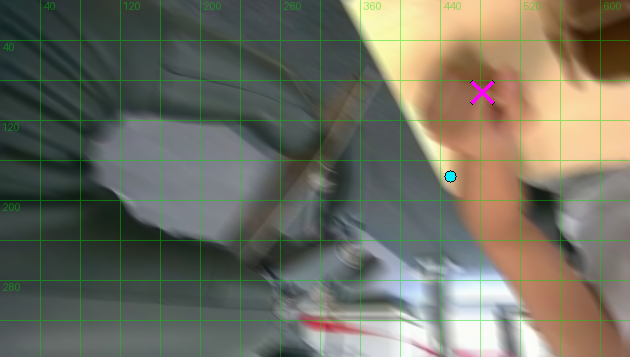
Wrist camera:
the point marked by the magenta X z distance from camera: 290 millimetres
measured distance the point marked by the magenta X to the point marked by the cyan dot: 224 millimetres
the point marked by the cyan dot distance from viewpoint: 494 millimetres
